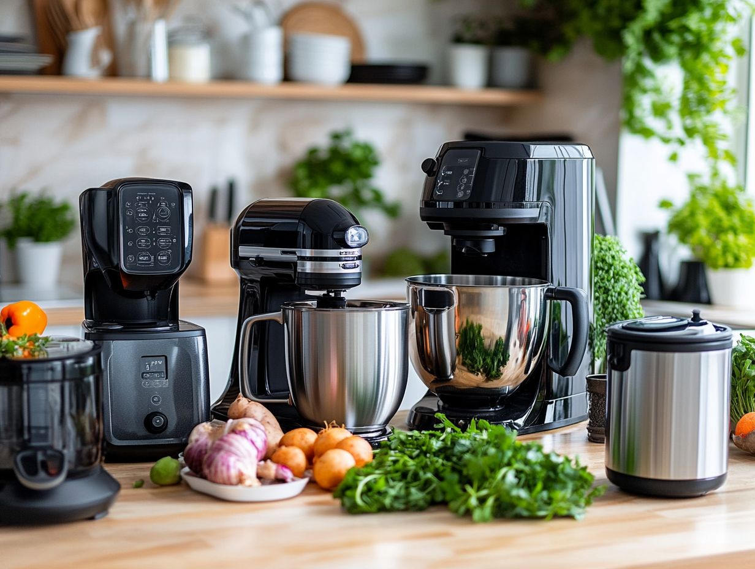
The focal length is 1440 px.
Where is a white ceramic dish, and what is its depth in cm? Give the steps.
Position in the image: (244, 490)
Edge pixels: (181, 477), (300, 492)
Size in pixels = √((300 - 181)² + (492 - 477)²) = 120 px
Actual size ≈ 15.6 cm
Depth = focal length × actual size / size in pixels = 1440 × 15.6 / 120 = 187.2 cm
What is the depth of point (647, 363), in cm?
187.2
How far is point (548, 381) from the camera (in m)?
2.32
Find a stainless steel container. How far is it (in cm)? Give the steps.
Position in the image: (667, 406)
Edge pixels: (666, 495), (670, 316)
Size in pixels = √((670 - 666)² + (495 - 316)²) = 179 px
Actual size ≈ 23.3 cm
Depth = focal length × actual size / size in pixels = 1440 × 23.3 / 179 = 187.4 cm
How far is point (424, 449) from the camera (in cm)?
192.2
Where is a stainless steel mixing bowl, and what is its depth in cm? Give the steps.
Position in the image: (486, 330)
Edge pixels: (409, 336), (588, 324)
Size in pixels = √((588 - 409)² + (336 - 324)²) = 179 px
Actual size ≈ 27.0 cm
Depth = focal length × actual size / size in pixels = 1440 × 27.0 / 179 = 217.2 cm
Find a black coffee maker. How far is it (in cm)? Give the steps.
Position in the image: (526, 243)
Edge pixels: (507, 143), (534, 429)
Size in pixels = √((534 - 507)² + (429 - 143)²) = 287 px
Actual size ≈ 46.0 cm
Depth = focal length × actual size / size in pixels = 1440 × 46.0 / 287 = 230.8 cm
